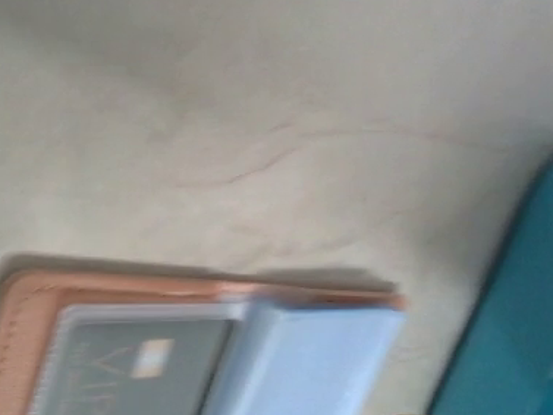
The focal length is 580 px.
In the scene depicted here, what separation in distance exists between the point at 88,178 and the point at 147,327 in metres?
0.040

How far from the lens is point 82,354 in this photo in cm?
12.4

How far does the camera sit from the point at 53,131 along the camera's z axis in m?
0.109

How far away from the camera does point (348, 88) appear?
0.165 m

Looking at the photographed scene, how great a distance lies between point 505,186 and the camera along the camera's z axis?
263 mm

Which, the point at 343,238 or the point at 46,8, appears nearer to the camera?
the point at 46,8

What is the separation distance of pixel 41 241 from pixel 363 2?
102mm

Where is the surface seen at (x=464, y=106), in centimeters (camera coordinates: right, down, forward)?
(6.6, -3.6, 21.2)

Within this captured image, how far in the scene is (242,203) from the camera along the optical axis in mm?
153

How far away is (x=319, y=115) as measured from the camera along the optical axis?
0.527 feet

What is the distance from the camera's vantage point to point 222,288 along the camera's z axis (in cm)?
15.9

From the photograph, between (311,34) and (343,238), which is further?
(343,238)

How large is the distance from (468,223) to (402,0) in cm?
11.5

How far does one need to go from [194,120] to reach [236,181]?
0.023m

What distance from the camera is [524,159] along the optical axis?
0.264 meters

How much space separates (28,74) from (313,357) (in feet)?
0.404

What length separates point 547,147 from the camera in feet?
0.911

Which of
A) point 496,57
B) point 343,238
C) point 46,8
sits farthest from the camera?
point 496,57

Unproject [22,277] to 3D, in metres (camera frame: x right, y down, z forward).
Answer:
(-0.052, 0.014, 0.113)

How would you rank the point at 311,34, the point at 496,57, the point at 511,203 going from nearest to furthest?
the point at 311,34, the point at 496,57, the point at 511,203

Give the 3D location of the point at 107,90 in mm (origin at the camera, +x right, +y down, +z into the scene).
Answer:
(-34, -24, 114)

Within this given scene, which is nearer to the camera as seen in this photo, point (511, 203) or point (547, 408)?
point (511, 203)

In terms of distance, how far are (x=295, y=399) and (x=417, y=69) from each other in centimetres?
11.1
